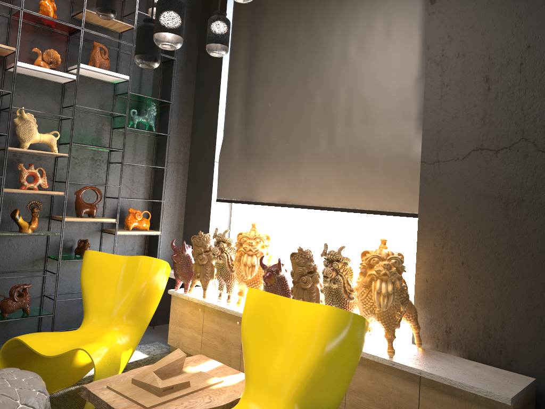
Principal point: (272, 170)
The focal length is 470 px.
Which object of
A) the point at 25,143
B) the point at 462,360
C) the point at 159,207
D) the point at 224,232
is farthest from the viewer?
the point at 159,207

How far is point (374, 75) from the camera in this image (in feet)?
11.7

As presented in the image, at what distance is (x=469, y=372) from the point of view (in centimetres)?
245

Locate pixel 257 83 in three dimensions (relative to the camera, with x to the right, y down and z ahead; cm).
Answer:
(-14, -82, 442)

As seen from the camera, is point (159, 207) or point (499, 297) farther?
point (159, 207)

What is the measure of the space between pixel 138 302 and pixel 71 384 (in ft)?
2.24

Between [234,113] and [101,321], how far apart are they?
227cm

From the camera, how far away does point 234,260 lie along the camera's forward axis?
3430mm

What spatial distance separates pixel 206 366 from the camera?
9.48ft

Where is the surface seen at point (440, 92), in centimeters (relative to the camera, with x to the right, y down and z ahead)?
(106, -49, 297)

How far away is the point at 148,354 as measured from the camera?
390 cm

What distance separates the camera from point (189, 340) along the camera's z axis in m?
3.82

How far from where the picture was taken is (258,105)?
438 cm

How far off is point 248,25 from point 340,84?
137 centimetres

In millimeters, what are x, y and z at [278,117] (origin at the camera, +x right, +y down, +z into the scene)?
(55, -473, 4207)

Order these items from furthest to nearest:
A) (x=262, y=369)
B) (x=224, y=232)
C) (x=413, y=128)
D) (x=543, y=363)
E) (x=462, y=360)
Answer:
(x=224, y=232) > (x=413, y=128) > (x=462, y=360) > (x=543, y=363) > (x=262, y=369)

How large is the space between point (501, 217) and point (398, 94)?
1180 mm

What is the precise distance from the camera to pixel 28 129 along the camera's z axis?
3.86 m

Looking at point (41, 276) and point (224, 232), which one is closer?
point (224, 232)

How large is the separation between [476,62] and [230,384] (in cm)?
236

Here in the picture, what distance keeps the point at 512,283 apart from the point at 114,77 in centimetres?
367

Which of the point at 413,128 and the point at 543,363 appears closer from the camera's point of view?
the point at 543,363

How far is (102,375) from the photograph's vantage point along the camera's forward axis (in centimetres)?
273
